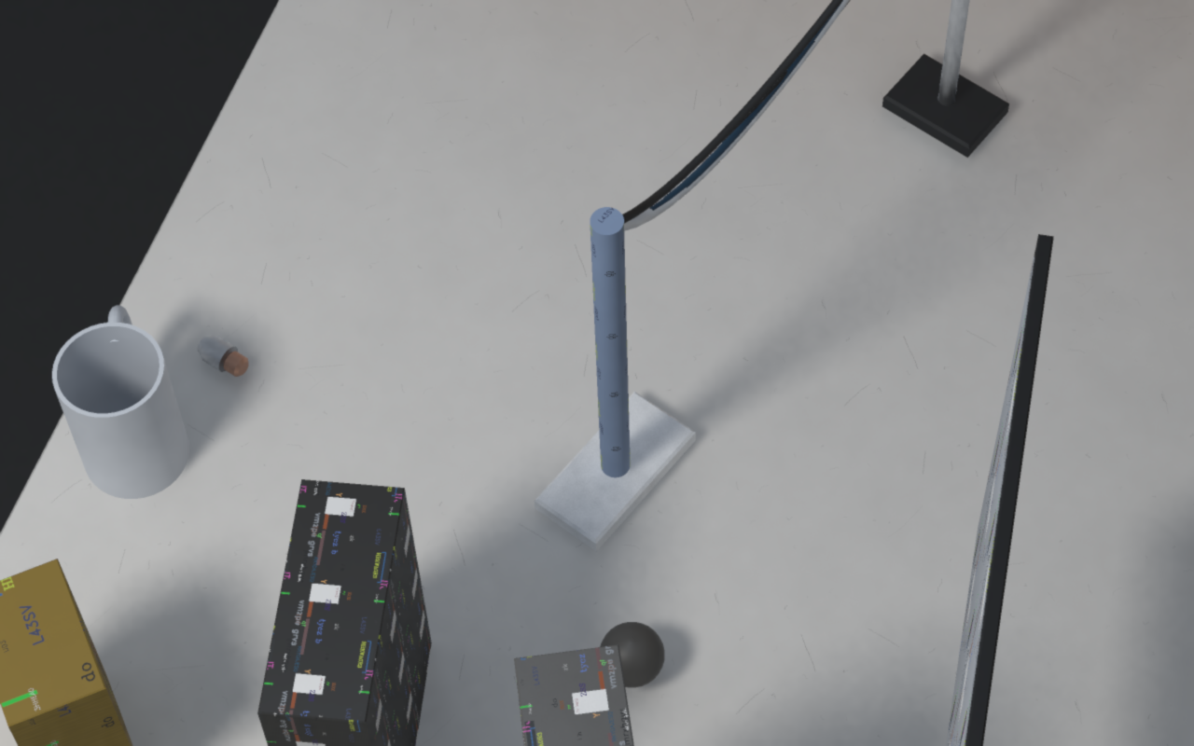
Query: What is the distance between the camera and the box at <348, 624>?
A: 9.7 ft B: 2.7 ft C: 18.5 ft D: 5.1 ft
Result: D: 5.1 ft
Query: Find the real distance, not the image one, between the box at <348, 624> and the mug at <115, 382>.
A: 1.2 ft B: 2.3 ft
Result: A: 1.2 ft
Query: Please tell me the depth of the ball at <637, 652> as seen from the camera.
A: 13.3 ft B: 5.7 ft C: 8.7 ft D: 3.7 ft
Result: B: 5.7 ft
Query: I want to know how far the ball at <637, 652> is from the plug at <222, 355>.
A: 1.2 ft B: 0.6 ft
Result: A: 1.2 ft
